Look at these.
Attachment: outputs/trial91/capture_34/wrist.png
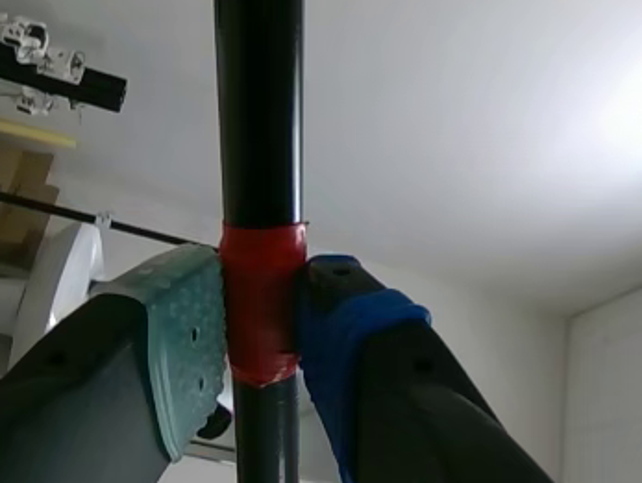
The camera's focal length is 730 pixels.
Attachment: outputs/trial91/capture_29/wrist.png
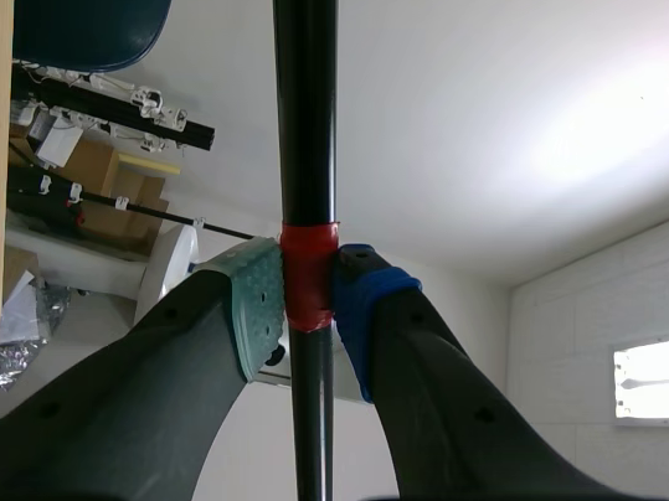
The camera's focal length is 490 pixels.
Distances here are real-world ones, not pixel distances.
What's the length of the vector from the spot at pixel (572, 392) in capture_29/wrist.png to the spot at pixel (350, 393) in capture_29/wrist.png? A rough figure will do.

4 feet

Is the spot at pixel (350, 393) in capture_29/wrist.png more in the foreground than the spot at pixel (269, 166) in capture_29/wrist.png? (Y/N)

N

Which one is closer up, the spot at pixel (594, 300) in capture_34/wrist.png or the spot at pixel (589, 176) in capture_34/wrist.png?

the spot at pixel (589, 176) in capture_34/wrist.png

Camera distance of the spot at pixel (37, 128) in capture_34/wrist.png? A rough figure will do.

7 feet

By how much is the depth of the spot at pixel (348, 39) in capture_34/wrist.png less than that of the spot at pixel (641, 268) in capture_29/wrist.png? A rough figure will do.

1 foot

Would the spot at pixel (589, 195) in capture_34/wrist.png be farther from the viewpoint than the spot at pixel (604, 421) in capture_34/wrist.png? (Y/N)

N

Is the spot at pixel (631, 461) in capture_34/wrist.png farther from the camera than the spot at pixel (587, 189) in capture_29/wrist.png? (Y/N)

Y

